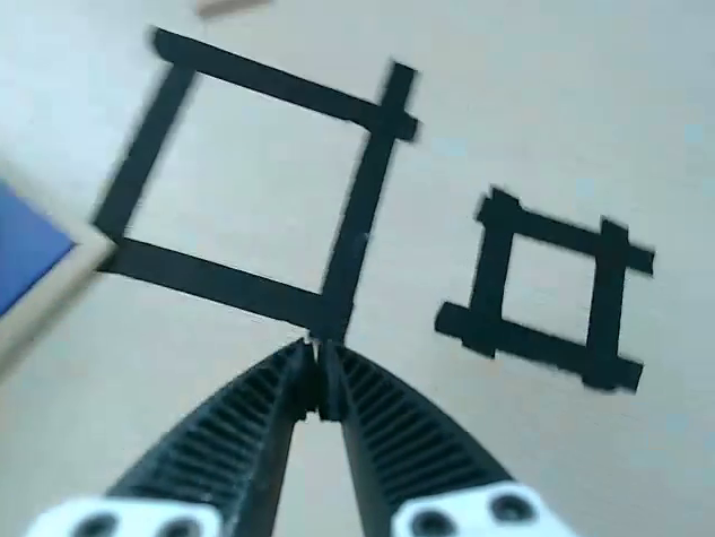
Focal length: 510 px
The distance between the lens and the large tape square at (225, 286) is 0.25 m.
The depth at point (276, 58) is 0.28 m.
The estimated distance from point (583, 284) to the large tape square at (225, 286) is 0.19 m.
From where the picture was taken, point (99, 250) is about 0.24 m away.
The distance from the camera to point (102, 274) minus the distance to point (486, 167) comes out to -0.05 m.
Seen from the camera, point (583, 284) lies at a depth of 0.28 m.
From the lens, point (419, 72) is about 0.29 m away.
